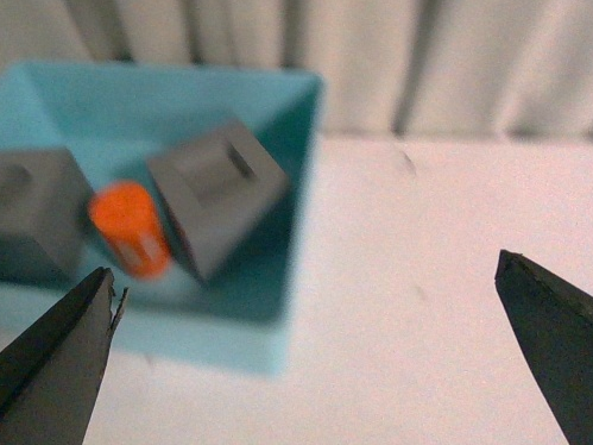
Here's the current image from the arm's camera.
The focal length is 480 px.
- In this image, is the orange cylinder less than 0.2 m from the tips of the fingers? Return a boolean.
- false
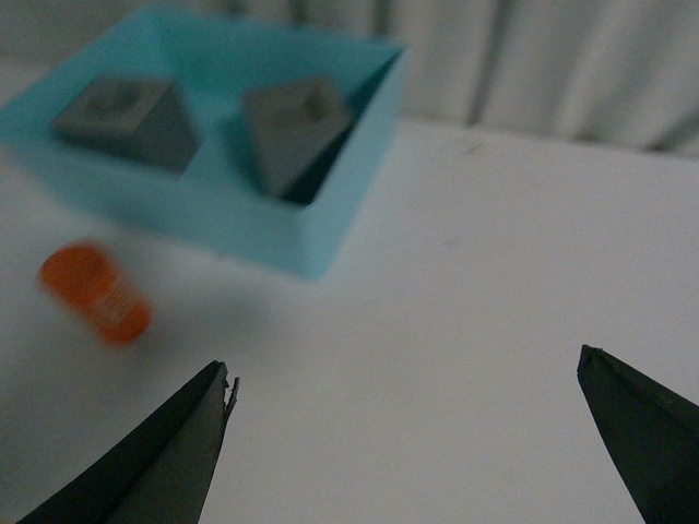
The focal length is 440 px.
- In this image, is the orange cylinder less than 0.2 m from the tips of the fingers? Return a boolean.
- false
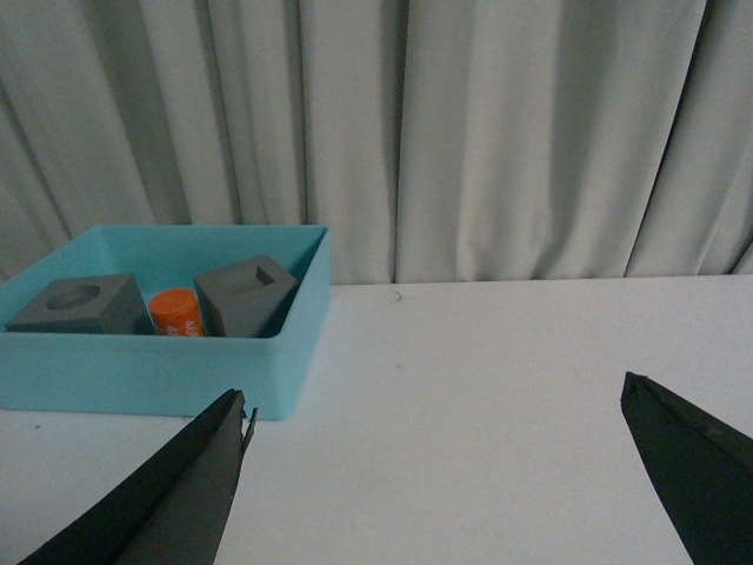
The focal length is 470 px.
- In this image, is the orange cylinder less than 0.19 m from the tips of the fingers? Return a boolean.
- false
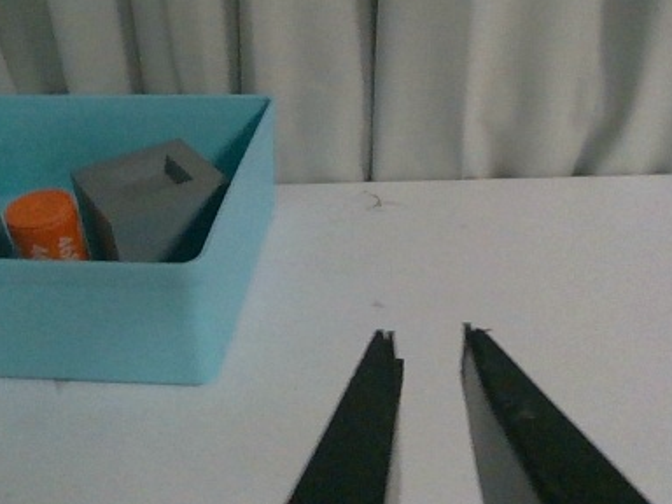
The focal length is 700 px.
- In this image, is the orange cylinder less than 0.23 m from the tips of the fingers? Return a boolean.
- false
